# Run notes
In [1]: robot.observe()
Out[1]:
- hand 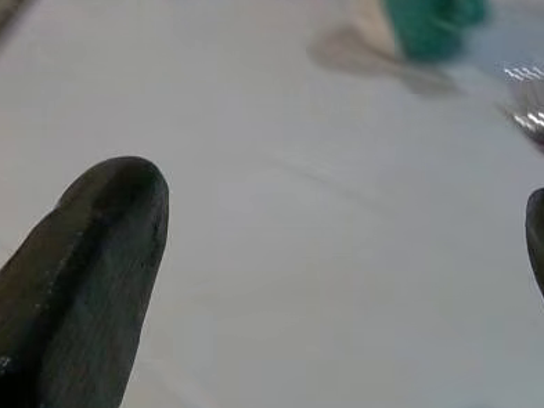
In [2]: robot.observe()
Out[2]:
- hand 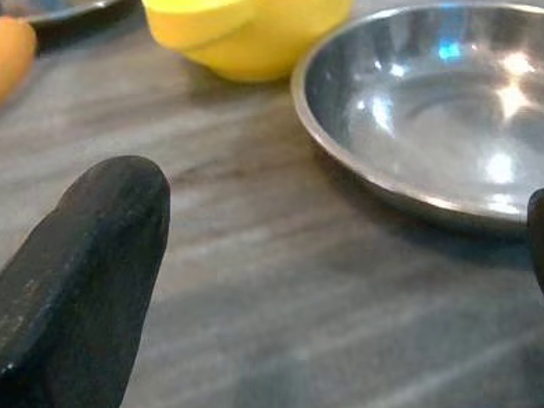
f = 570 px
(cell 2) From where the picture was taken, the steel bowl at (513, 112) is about 23.8 centimeters away.
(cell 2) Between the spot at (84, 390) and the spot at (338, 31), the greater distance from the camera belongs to the spot at (338, 31).
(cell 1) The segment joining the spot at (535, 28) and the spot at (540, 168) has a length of 15.7 centimeters.
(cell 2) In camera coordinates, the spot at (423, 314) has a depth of 17.2 centimeters.
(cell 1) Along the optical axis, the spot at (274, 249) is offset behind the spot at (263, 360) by 3.8 centimeters.
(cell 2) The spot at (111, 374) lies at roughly 8.0 centimeters from the camera.
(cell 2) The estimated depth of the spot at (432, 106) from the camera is 24.5 centimeters.
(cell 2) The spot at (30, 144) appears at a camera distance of 25.7 centimeters.
